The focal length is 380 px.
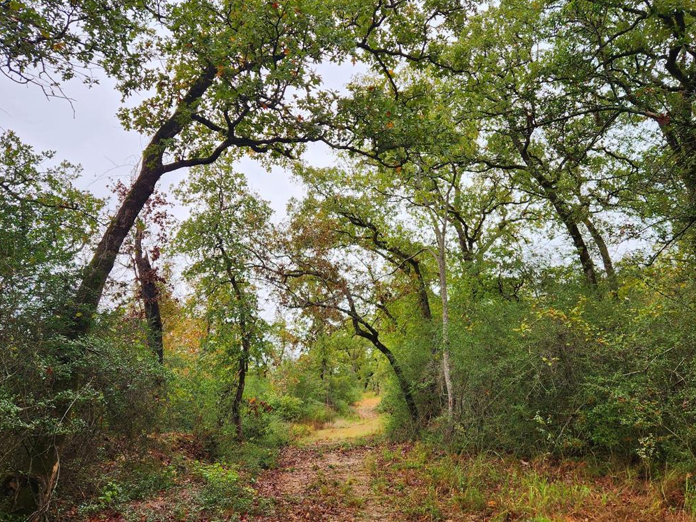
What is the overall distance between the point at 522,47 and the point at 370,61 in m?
5.47

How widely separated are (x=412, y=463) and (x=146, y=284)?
373 inches

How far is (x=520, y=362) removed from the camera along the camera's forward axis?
25.5ft

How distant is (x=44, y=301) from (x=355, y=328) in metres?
10.2

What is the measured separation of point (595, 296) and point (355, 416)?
18.2m

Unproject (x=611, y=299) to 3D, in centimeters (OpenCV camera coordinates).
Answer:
(577, 84, 823)

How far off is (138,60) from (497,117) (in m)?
8.34

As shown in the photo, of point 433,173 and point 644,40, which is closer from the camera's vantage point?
point 644,40

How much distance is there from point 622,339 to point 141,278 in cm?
1242

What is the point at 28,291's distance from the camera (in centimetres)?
490

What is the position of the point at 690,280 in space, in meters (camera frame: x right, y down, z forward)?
(4.99, 0.28, 5.46)

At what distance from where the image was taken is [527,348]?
7.84 metres

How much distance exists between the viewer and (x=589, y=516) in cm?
499

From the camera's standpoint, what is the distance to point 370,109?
20.7ft

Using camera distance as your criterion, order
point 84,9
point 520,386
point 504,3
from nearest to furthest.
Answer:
point 84,9 → point 520,386 → point 504,3

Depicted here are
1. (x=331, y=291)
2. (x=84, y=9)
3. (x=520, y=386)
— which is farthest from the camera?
(x=331, y=291)

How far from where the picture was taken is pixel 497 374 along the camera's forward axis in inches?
320

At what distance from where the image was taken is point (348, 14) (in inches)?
252

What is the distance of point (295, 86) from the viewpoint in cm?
568

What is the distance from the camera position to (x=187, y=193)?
40.0 feet

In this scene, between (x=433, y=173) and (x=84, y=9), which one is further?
(x=433, y=173)

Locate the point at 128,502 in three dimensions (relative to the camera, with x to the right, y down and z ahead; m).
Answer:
(-3.47, 3.83, 6.02)

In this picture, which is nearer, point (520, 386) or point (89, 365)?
point (89, 365)
